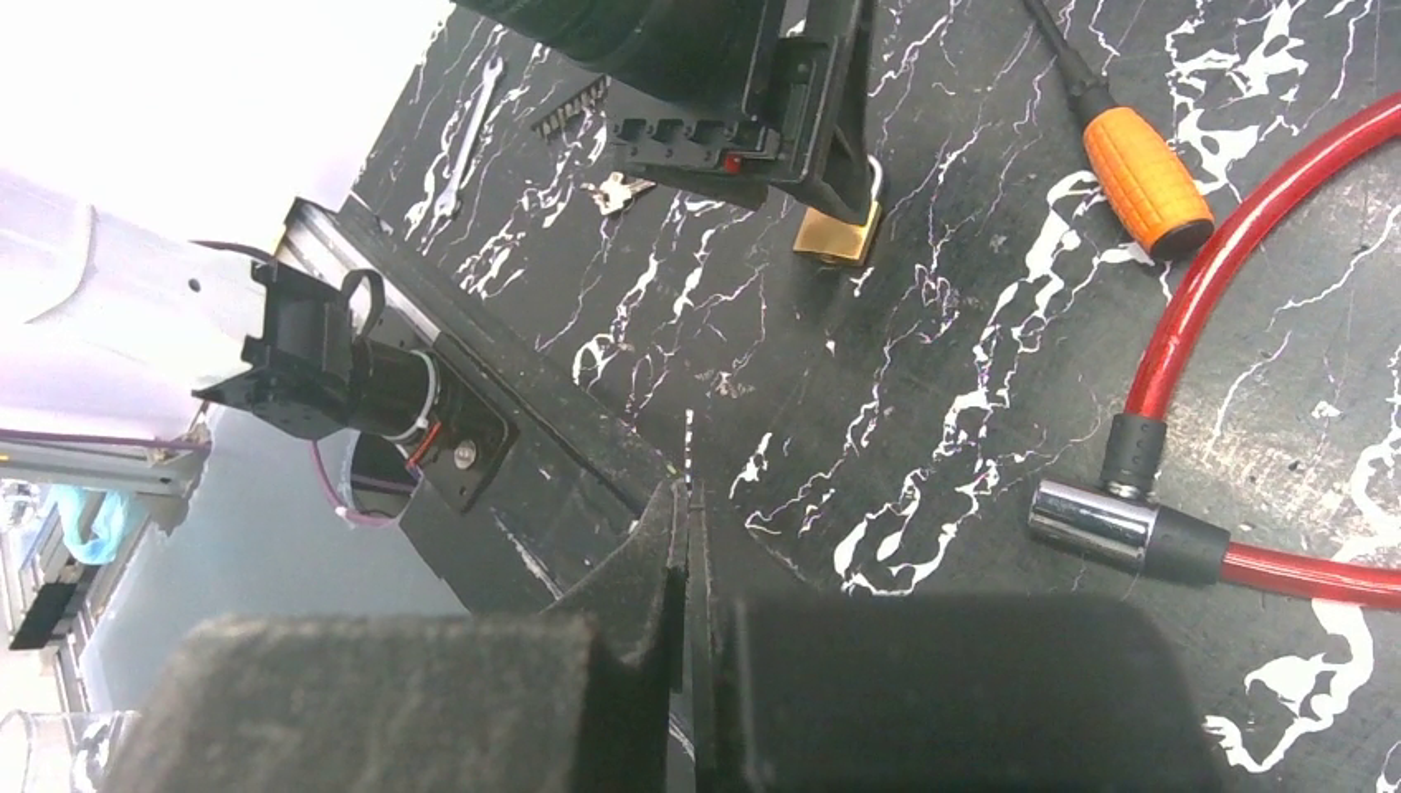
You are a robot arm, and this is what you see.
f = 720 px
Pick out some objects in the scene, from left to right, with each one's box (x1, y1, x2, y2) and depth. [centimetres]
1. silver wrench: [433, 56, 506, 221], 55.8 cm
2. orange handle screwdriver: [1023, 0, 1214, 259], 26.1 cm

